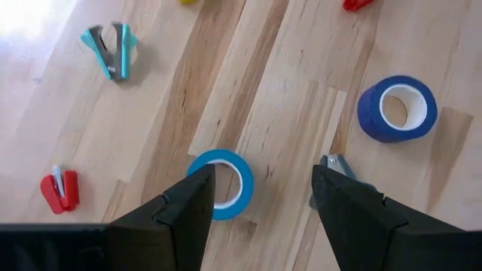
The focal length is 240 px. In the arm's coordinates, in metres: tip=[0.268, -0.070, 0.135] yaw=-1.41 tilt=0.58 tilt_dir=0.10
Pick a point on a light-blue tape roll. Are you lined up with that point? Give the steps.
Light-blue tape roll: pixel (221, 183)
Where the gripper would land: (250, 187)
Gap right in the image: about -0.028 m
Gap up in the image: about 0.004 m
Image right, in the arm's axes = (cos(yaw), sin(yaw)) = (cos(-1.41), sin(-1.41)) = (0.160, -0.987)
Image up, in the arm's axes = (-sin(yaw), cos(yaw)) = (0.987, 0.160)
Move = gap right * image right + gap up * image up = -0.028 * (0.160, -0.987) + 0.004 * (0.987, 0.160) = (-0.001, 0.028) m
Target = tip + move = (0.268, -0.070) + (-0.001, 0.028) = (0.267, -0.042) m
Distance to move = sqrt((-0.001)^2 + 0.028^2) = 0.028 m
Lined up (within 0.02 m)? 0.028 >= 0.02, so no
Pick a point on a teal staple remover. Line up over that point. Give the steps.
Teal staple remover: pixel (116, 65)
Where the gripper would land: (250, 187)
Gap right in the image: about -0.134 m
Gap up in the image: about 0.122 m
Image right, in the arm's axes = (cos(yaw), sin(yaw)) = (cos(-1.41), sin(-1.41)) = (0.160, -0.987)
Image up, in the arm's axes = (-sin(yaw), cos(yaw)) = (0.987, 0.160)
Move = gap right * image right + gap up * image up = -0.134 * (0.160, -0.987) + 0.122 * (0.987, 0.160) = (0.099, 0.152) m
Target = tip + move = (0.268, -0.070) + (0.099, 0.152) = (0.367, 0.082) m
Distance to move = sqrt(0.099^2 + 0.152^2) = 0.181 m
Lined up to begin with (within 0.02 m)? 0.181 >= 0.02, so no
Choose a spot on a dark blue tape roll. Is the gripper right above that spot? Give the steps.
Dark blue tape roll: pixel (398, 108)
Where the gripper would land: (250, 187)
Gap right in the image: about 0.152 m
Gap up in the image: about 0.079 m
Image right, in the arm's axes = (cos(yaw), sin(yaw)) = (cos(-1.41), sin(-1.41)) = (0.160, -0.987)
Image up, in the arm's axes = (-sin(yaw), cos(yaw)) = (0.987, 0.160)
Move = gap right * image right + gap up * image up = 0.152 * (0.160, -0.987) + 0.079 * (0.987, 0.160) = (0.102, -0.137) m
Target = tip + move = (0.268, -0.070) + (0.102, -0.137) = (0.370, -0.207) m
Distance to move = sqrt(0.102^2 + (-0.137)^2) = 0.171 m
Lined up (within 0.02 m)? 0.171 >= 0.02, so no
